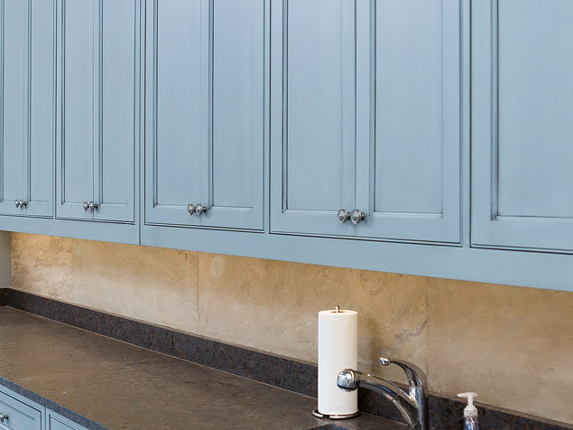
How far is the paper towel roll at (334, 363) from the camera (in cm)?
219.1
